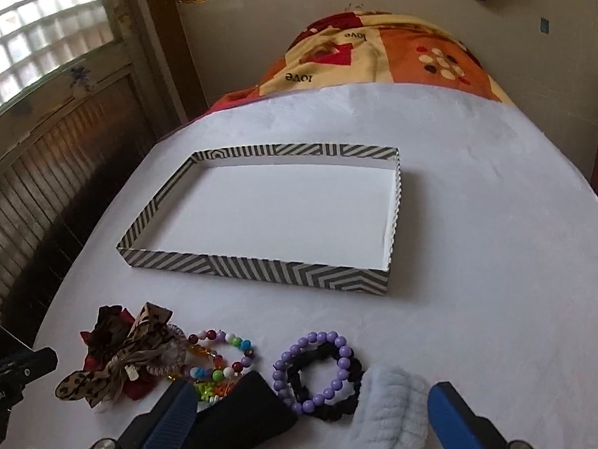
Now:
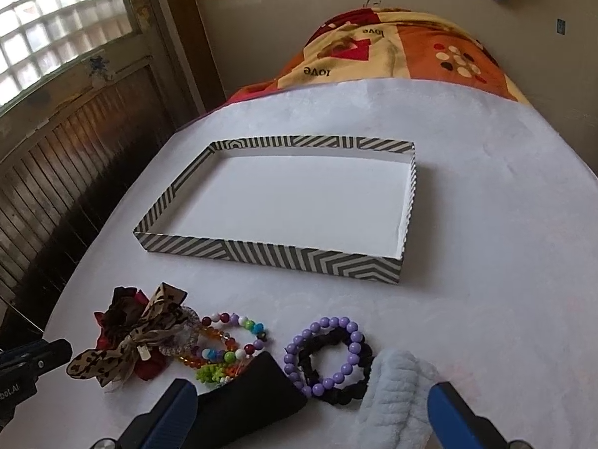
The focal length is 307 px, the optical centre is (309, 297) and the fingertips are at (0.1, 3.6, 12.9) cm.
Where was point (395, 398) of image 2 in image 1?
[387, 414]
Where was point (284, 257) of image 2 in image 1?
[269, 271]
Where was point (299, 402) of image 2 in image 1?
[290, 420]
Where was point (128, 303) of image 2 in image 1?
[113, 323]
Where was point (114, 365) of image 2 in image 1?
[102, 386]
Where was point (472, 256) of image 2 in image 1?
[459, 264]
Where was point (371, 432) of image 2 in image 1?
[363, 448]
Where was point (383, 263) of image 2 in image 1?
[370, 275]
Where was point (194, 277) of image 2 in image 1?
[178, 294]
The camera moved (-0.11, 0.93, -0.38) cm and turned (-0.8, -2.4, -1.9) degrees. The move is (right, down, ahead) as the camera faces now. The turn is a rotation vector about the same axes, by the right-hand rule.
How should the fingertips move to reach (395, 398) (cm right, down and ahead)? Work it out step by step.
Match in image 1: (387, 414)
Lens distortion: too large to triangulate
Estimated depth ≈ 18.7 cm
Right of the camera ≈ 5.6 cm
Down from the camera ≈ 6.6 cm
Offset = (right, down, depth) − fingertips = (5.6, 6.6, 18.7) − (0.1, 3.6, 12.9) = (5.5, 3.0, 5.8) cm
Is that point where the fingertips would close? no
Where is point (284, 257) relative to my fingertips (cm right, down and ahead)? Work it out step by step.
Match in image 1: (269, 271)
Lens distortion: small
With the camera's turn undone = (269, 271) rotated by (0.8, 2.4, 1.9) degrees = (283, 266)
Disparity in y = 266 − 257 = 9 px, too small to triangulate
Estimated depth ≈ 29.5 cm
Right of the camera = (x − centre x) × depth / focal length = (284 − 309) × 29.5 / 307 = -2.4 cm
Down from the camera = (y − centre y) × depth / focal length = (257 − 297) × 29.5 / 307 = -3.8 cm
Offset = (right, down, depth) − fingertips = (-2.4, -3.8, 29.5) − (0.1, 3.6, 12.9) = (-2.5, -7.4, 16.6) cm
Is that point where the fingertips would close? no
